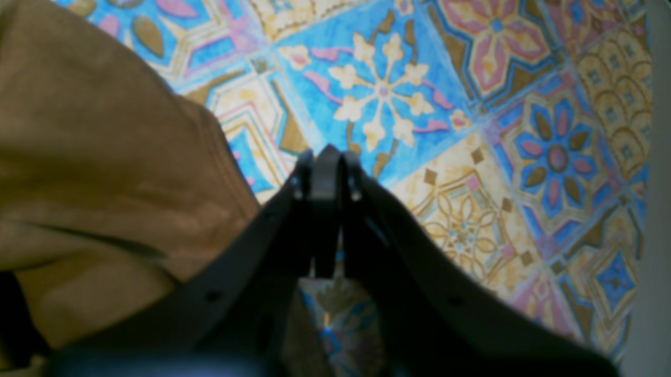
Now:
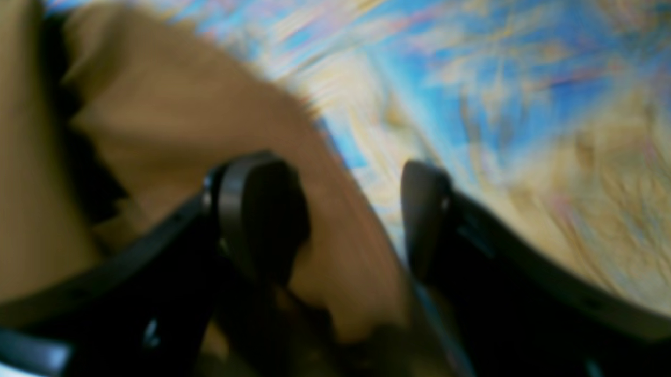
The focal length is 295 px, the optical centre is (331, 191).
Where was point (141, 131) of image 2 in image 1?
out of view
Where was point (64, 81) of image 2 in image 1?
out of view
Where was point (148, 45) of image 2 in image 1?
out of view
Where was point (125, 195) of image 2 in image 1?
out of view
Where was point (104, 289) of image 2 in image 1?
on the gripper
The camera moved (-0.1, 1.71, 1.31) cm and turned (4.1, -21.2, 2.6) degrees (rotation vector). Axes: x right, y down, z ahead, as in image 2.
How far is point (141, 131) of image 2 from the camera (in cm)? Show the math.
Match in image 1: out of view, so can't triangulate
Depth ≈ 12.3 cm
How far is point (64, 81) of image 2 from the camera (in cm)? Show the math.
Match in image 1: out of view, so can't triangulate
Depth ≈ 13.2 cm
